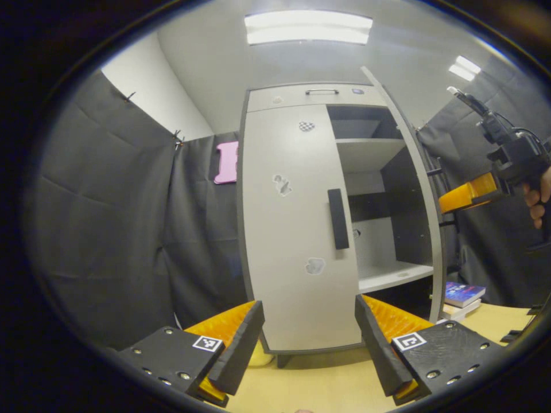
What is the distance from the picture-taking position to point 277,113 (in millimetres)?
509

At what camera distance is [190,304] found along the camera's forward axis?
858 mm

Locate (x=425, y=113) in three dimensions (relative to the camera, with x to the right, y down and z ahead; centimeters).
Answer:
(178.8, -136.5, 142.7)

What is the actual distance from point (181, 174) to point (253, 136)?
2.704ft

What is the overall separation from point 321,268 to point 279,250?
4.30 inches

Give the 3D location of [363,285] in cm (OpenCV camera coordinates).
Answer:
(21.4, 23.0, 38.3)

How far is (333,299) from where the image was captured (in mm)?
367

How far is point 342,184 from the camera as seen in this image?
1.368 feet

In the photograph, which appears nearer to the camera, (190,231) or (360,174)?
(360,174)

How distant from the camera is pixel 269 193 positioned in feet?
1.460

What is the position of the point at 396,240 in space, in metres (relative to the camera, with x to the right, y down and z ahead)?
(0.477, 0.156, 0.602)

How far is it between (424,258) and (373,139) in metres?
0.461

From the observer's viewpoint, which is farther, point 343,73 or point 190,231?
point 343,73

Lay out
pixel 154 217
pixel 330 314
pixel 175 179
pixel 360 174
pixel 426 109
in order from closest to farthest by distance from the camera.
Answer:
1. pixel 330 314
2. pixel 360 174
3. pixel 154 217
4. pixel 175 179
5. pixel 426 109

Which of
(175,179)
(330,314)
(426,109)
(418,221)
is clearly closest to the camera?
(330,314)

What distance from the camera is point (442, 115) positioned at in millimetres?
537

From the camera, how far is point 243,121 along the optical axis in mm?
520

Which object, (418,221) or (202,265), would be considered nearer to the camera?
(418,221)

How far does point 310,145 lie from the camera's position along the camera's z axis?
458 mm

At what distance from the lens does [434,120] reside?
61.1 centimetres

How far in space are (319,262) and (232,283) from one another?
0.740 metres

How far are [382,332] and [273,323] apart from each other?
407 millimetres

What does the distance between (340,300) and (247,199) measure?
35.9cm
